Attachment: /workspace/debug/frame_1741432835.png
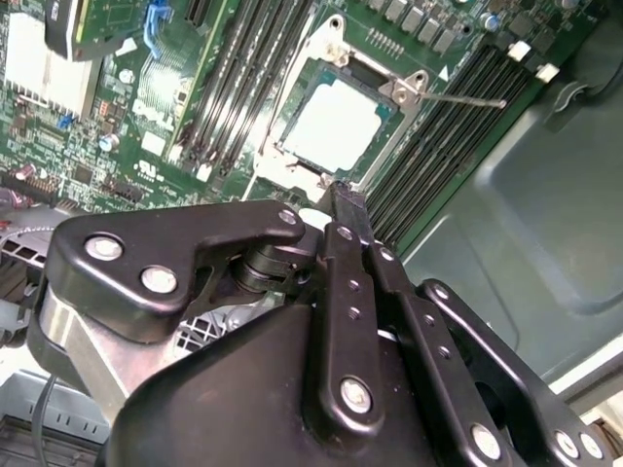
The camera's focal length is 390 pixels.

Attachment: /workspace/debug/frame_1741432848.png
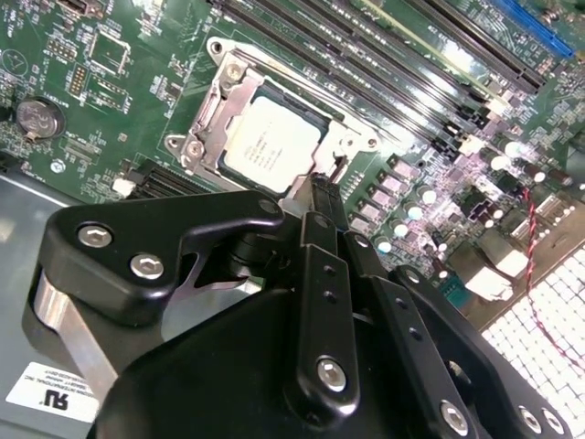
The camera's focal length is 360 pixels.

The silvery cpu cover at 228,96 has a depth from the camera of 18.0 cm.
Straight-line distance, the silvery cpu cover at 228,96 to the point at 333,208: 8.1 cm.
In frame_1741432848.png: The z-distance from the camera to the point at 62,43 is 17.5 cm.
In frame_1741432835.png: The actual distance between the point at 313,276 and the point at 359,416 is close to 5.1 cm.
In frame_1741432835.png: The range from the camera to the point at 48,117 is 23.8 cm.
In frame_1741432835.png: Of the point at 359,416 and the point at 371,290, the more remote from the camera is the point at 371,290.
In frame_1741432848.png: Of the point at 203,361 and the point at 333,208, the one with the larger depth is the point at 333,208.
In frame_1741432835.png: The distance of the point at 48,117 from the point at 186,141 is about 9.1 cm.
